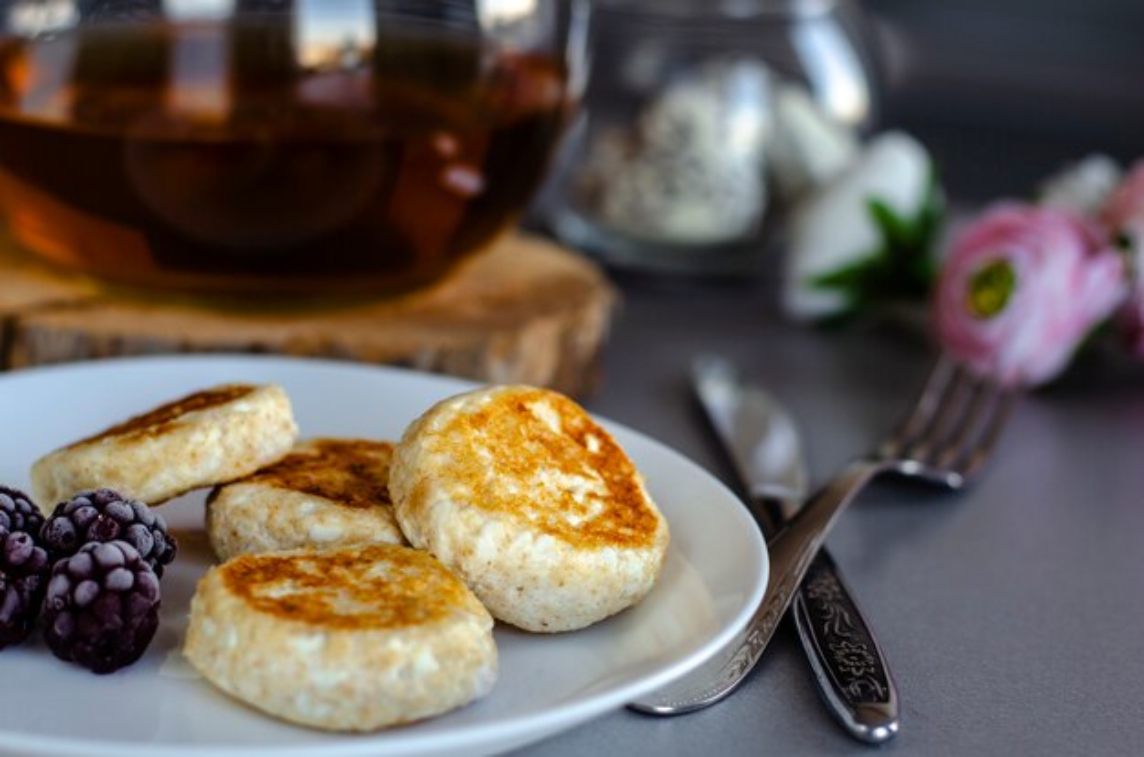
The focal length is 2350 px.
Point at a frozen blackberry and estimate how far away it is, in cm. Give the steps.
Pixel: (108, 527)
Opposite edges: (48, 518), (174, 538)
Size in the image = √((174 − 48)² + (538 − 518)²) = 128 px
Real size ≈ 2.6 cm
Depth = focal length × real size / size in the image = 2350 × 2.6 / 128 = 47.7 cm
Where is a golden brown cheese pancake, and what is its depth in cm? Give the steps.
Pixel: (340, 637)
Opposite edges: (190, 622), (494, 648)
Size in the image = √((494 − 190)² + (648 − 622)²) = 305 px
Real size ≈ 5.7 cm
Depth = focal length × real size / size in the image = 2350 × 5.7 / 305 = 43.9 cm
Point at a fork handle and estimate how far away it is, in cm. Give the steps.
Pixel: (775, 597)
Opposite edges: (680, 714), (867, 461)
Size in the image = √((867 − 680)² + (714 − 461)²) = 315 px
Real size ≈ 6.9 cm
Depth = focal length × real size / size in the image = 2350 × 6.9 / 315 = 51.5 cm
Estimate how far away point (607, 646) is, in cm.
47.5
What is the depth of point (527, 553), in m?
0.471
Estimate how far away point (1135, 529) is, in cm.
61.2
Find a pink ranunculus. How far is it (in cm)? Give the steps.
Pixel: (1026, 291)
Opposite edges: (945, 348), (1102, 234)
Size in the image = √((1102 − 945)² + (348 − 234)²) = 194 px
Real size ≈ 5.7 cm
Depth = focal length × real size / size in the image = 2350 × 5.7 / 194 = 69.0 cm
